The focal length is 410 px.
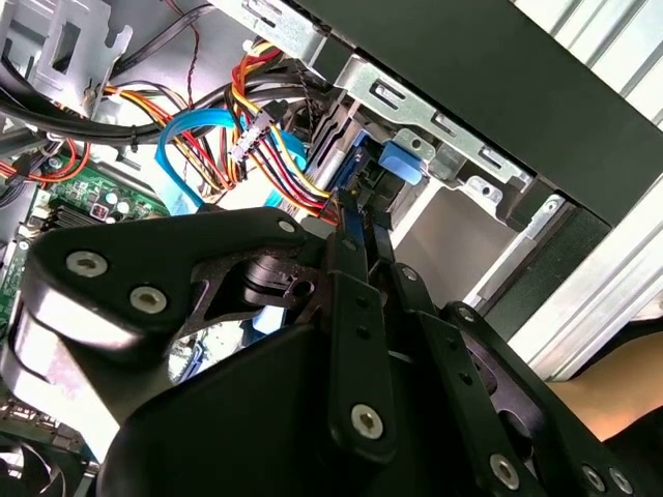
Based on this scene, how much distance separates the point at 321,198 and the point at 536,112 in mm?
83

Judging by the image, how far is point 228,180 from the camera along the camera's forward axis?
25.1 cm

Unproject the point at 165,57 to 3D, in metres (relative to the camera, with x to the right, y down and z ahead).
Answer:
(-0.110, -0.126, 0.271)

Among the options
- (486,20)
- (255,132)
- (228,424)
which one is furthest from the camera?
(255,132)

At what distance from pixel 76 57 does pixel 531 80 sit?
0.747 ft

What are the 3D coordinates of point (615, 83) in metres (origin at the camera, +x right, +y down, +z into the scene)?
(0.218, -0.125, 0.310)

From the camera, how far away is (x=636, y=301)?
15.69 inches

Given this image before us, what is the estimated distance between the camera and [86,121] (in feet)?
0.736

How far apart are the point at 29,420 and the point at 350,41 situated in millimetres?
414

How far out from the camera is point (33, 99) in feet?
0.630

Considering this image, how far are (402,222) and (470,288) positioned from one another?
0.138 feet

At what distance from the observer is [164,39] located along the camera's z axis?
25.7 cm

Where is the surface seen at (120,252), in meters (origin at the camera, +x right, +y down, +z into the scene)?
(-0.038, 0.001, 0.075)

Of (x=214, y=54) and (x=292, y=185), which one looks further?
(x=214, y=54)

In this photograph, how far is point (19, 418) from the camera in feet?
1.157

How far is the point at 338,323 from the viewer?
83 mm

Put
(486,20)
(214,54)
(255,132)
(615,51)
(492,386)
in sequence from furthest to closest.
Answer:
(615,51) → (214,54) → (255,132) → (486,20) → (492,386)

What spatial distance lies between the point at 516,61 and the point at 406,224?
2.82 inches

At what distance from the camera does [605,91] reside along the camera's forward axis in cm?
13.8

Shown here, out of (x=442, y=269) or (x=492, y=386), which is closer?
(x=492, y=386)

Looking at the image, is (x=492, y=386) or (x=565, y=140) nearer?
(x=492, y=386)

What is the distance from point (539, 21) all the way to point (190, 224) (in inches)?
12.18

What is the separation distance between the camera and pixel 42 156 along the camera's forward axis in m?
0.272
